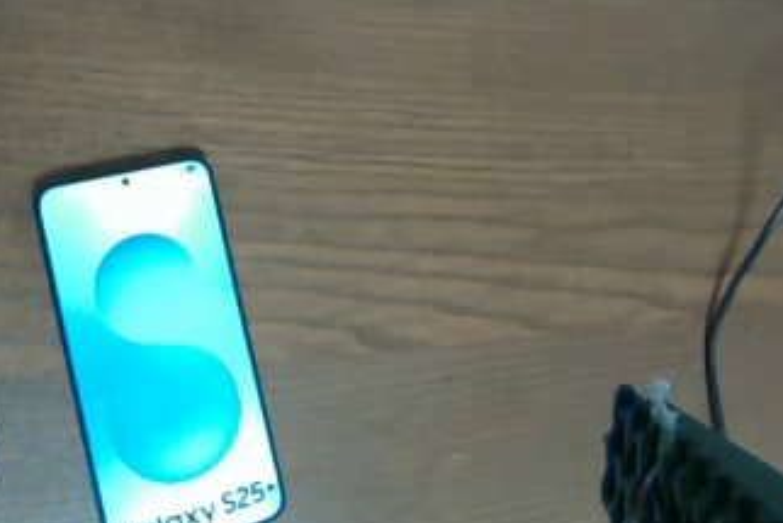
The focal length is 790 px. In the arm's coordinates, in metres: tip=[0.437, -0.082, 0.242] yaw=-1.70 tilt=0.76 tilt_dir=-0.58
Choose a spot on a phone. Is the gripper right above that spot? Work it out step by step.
Phone: at (132, 232)
Going straight down, the gripper lands at: (70, 361)
Offset right in the image ≈ 0.020 m
Offset up in the image ≈ 0.052 m
Image right, in the arm's axes = (cos(yaw), sin(yaw)) = (cos(-1.70), sin(-1.70)) = (-0.129, -0.992)
Image up, in the arm's axes = (-sin(yaw), cos(yaw)) = (0.992, -0.129)
Move = offset right × image right + offset up × image up = 0.020 × (-0.129, -0.992) + 0.052 × (0.992, -0.129) = (0.049, -0.027) m
Target = tip + move = (0.437, -0.082) + (0.049, -0.027) = (0.486, -0.109) m
Distance to move = √(0.049² + (-0.027)²) = 0.056 m
Lined up (within 0.02 m)? 0.056 ≥ 0.02, so no
